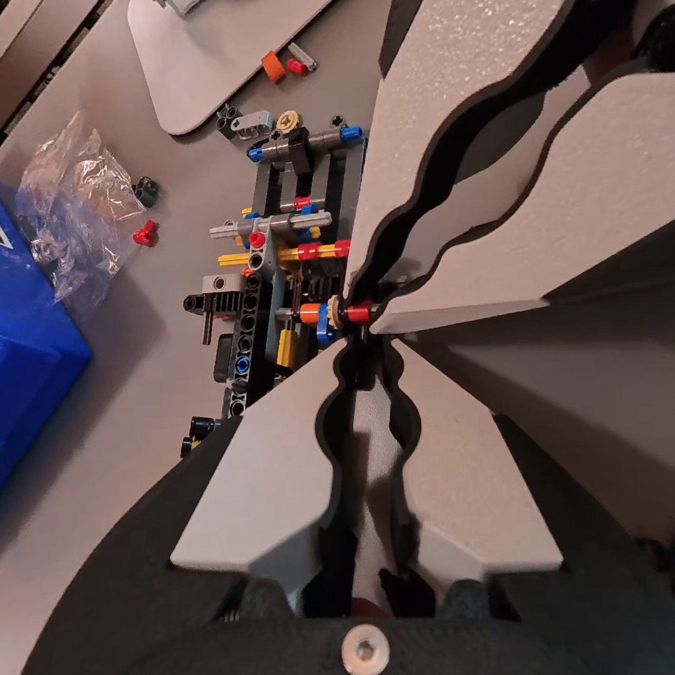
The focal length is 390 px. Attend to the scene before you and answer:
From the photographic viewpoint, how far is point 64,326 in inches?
9.89

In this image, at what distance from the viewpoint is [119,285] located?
0.256 m

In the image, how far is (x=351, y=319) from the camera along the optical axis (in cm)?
13.9

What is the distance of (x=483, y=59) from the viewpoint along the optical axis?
77 mm

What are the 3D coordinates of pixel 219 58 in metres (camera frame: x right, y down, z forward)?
(-0.067, -0.160, 0.256)

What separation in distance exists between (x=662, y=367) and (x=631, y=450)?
0.087ft

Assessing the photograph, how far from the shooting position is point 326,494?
7.2cm

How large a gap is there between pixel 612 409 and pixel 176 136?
27.7 centimetres

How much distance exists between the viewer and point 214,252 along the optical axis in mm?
221

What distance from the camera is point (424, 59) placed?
0.086 meters

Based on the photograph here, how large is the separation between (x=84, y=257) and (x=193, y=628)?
279 millimetres

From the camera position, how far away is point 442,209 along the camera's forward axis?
0.528ft

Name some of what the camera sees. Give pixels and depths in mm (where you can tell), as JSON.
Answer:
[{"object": "red bush", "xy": [359, 312], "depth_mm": 136}, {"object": "clear bag", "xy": [75, 203]}]

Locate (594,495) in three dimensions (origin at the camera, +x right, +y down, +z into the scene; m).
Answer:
(0.079, 0.049, 0.108)

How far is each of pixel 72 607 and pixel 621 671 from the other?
77 millimetres
